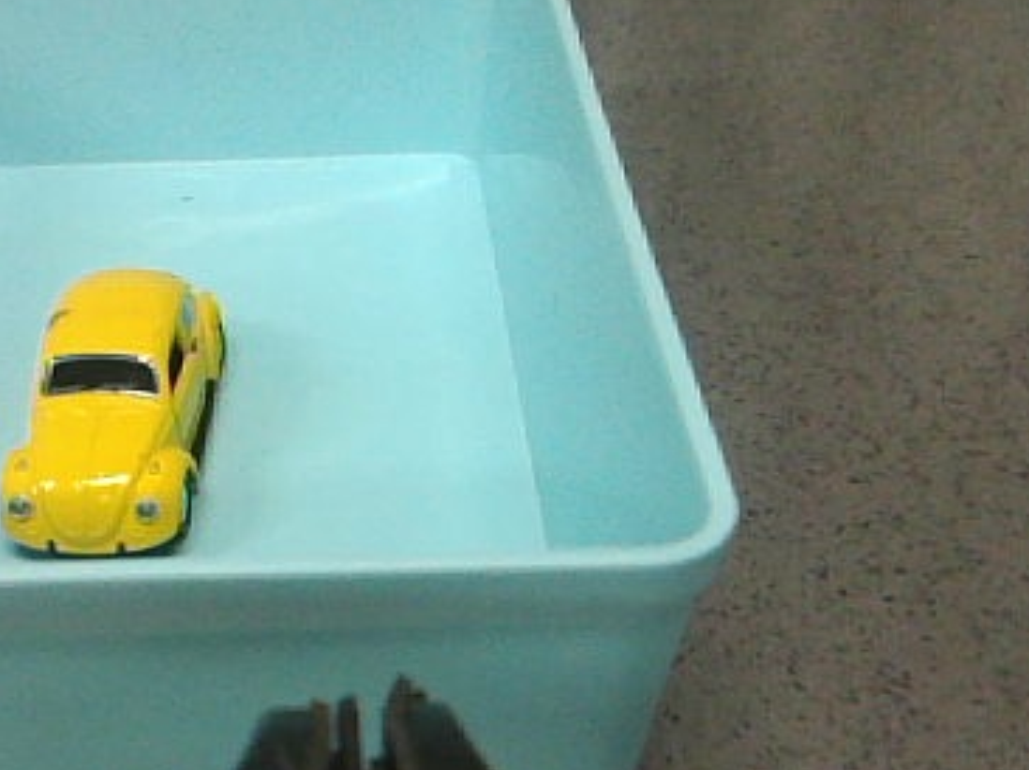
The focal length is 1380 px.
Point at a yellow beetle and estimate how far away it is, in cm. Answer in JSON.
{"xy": [105, 470], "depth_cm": 33.7}
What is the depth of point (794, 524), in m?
0.359
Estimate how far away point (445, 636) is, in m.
0.219
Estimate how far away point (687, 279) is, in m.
0.447
